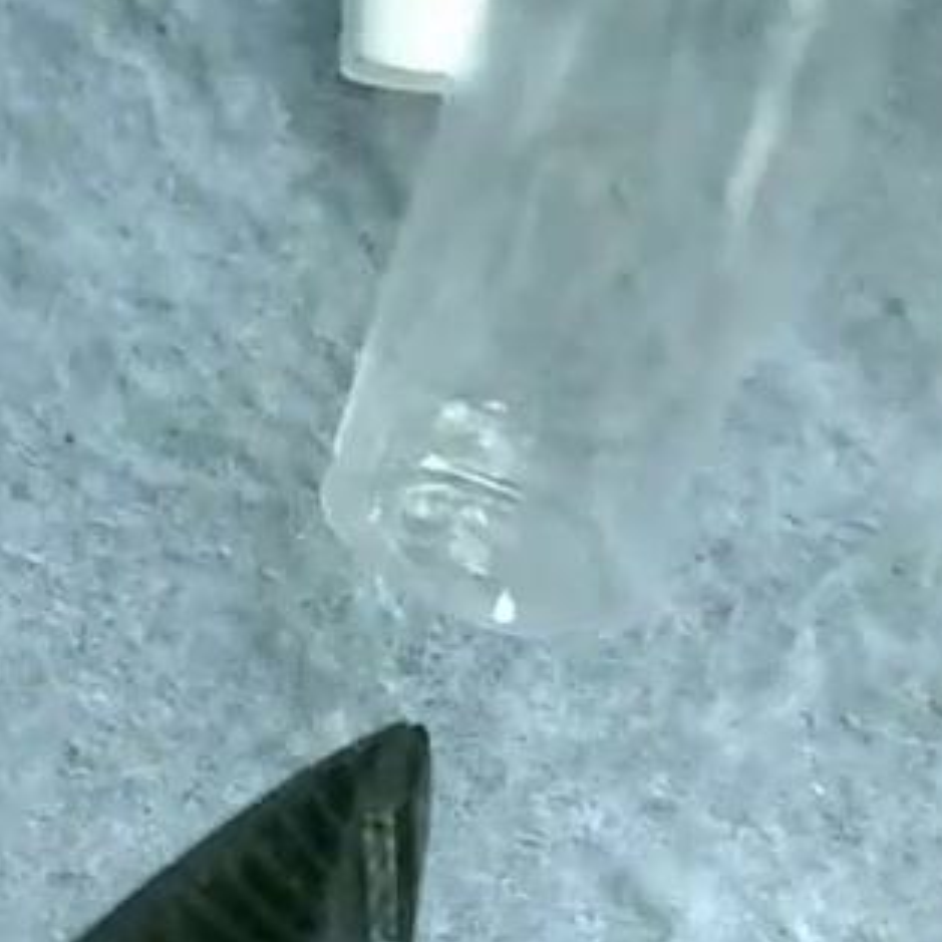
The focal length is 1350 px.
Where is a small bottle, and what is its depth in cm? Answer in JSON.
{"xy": [639, 145], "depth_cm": 17.0}
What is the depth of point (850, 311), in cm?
17.6
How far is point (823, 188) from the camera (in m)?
0.172
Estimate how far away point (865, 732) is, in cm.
19.5
